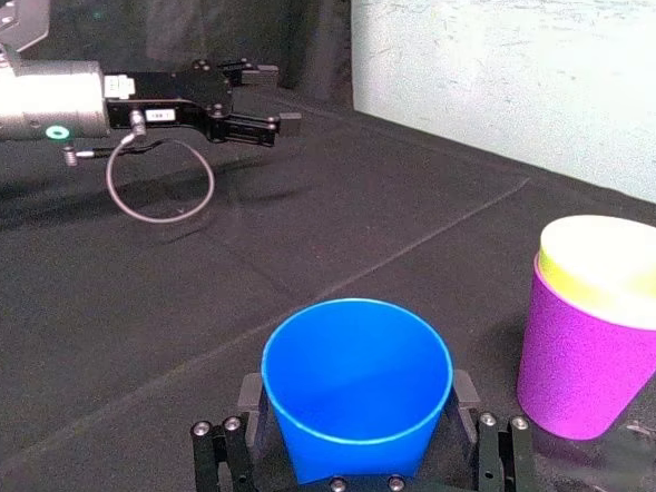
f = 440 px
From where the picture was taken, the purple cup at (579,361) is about 17.7 cm away.
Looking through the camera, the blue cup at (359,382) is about 18.6 cm away.
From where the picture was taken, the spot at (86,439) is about 21.3 cm away.
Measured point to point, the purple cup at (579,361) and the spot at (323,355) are 10.4 cm apart.
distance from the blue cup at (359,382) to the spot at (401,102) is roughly 88.3 cm
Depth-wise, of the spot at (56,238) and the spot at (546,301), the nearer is the spot at (546,301).
